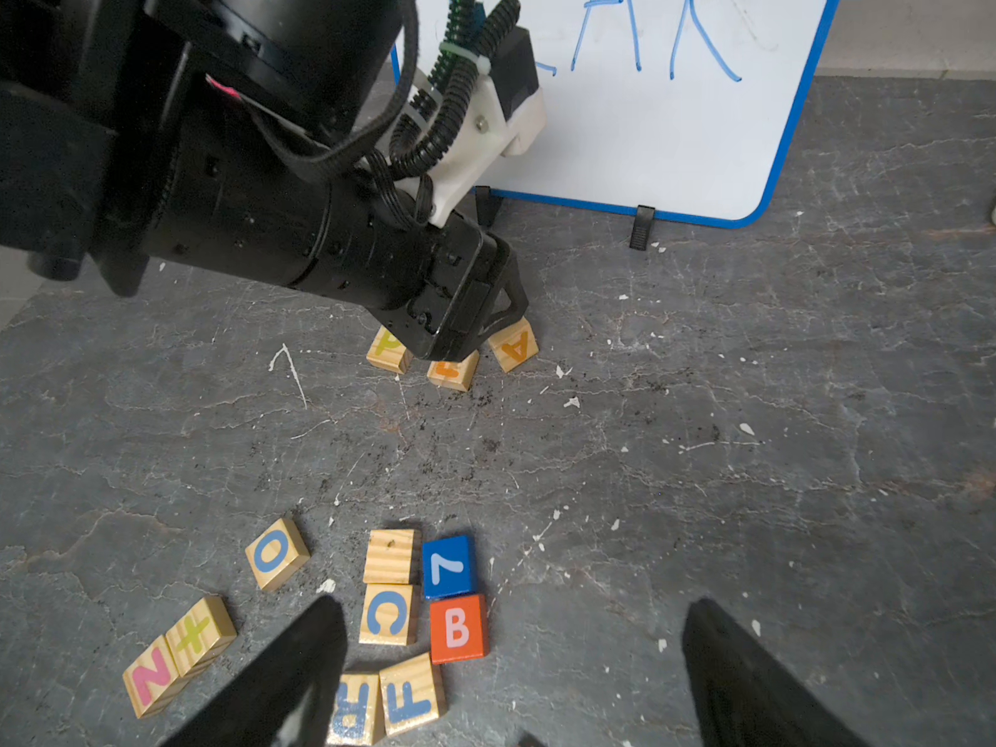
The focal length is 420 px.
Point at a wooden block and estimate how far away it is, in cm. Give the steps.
Position in the image: (414, 694)
Opposite edges: (383, 699), (442, 688)
Apparent size = √((442 - 383)² + (699 - 688)²) = 60 px
Physical size ≈ 3.3 cm
Depth = focal length × physical size / apparent size = 420 × 3.3 / 60 = 23.1 cm
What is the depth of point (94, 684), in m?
0.273
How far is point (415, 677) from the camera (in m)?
0.230
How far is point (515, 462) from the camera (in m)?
0.285
